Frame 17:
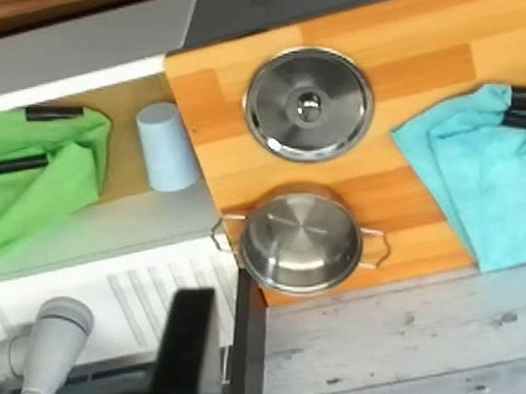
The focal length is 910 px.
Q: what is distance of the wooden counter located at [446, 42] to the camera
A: about 665 mm
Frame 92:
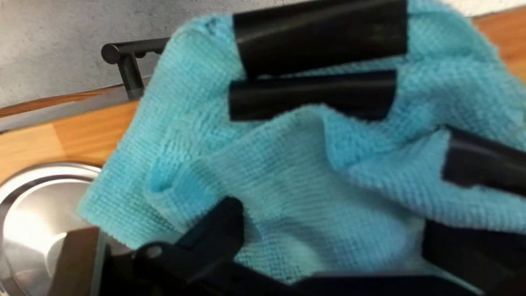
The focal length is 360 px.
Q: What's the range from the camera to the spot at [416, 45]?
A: about 112 mm
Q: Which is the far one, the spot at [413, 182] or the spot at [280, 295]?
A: the spot at [413, 182]
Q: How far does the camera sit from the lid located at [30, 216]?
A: about 171 mm
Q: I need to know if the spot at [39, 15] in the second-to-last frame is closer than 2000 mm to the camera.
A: yes
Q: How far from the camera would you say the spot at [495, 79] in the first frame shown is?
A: about 676 mm
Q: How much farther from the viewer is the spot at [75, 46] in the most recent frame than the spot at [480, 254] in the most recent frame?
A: about 649 mm
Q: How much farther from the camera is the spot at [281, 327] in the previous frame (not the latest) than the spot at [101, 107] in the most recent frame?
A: 611 mm
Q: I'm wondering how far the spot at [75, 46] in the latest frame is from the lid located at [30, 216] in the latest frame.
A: about 679 mm
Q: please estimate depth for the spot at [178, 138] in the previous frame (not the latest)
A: about 798 mm
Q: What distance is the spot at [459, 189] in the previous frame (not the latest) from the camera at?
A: about 708 mm
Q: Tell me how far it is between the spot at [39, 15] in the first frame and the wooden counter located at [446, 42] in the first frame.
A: about 488 mm
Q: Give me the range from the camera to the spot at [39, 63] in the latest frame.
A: about 765 mm
